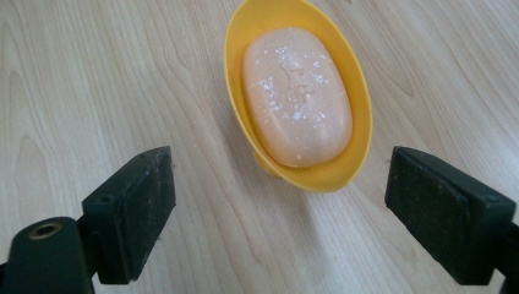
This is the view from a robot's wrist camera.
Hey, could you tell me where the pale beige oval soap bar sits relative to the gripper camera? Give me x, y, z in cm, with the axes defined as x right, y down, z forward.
(1.9, -3.6, 15.0)
